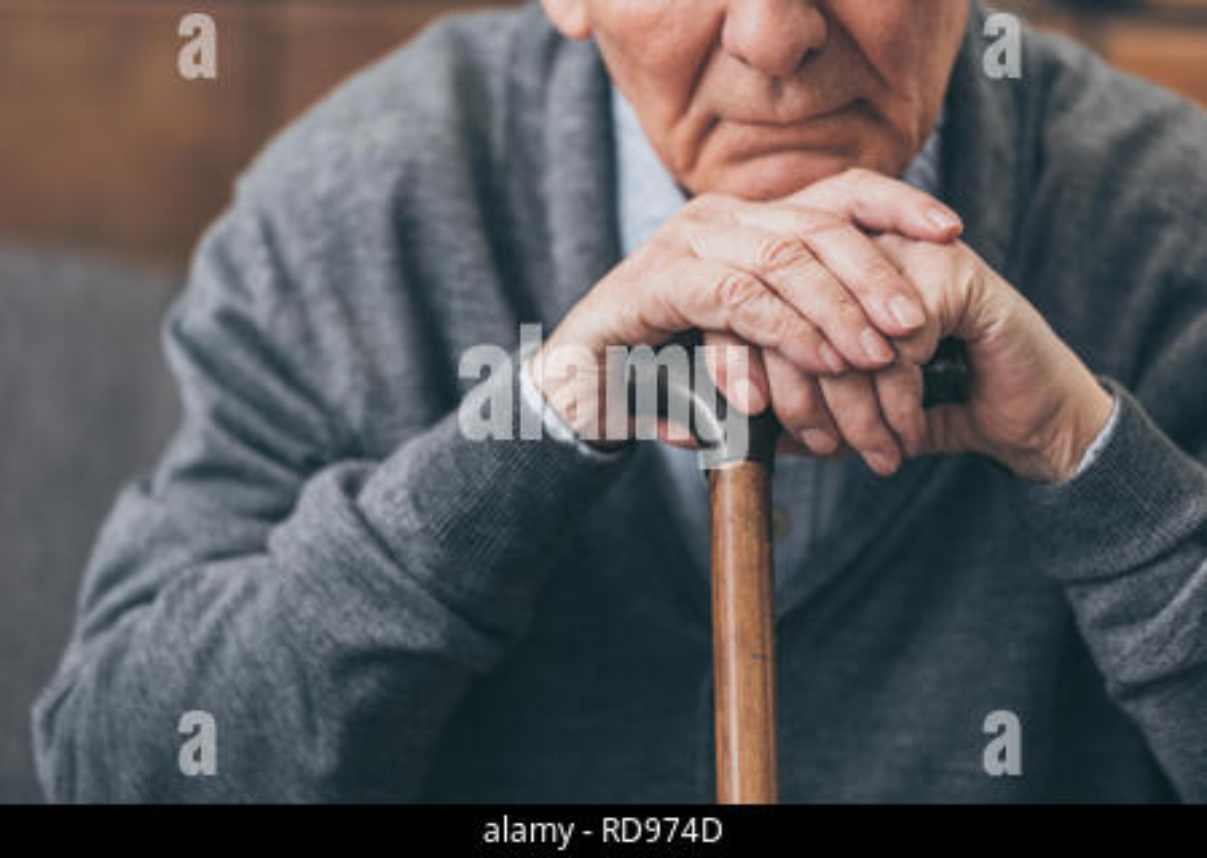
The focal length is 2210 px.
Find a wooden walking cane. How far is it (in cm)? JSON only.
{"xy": [757, 577], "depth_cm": 78.6}
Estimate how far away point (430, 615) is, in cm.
86.7
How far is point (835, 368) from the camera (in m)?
0.80
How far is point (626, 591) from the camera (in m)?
0.98
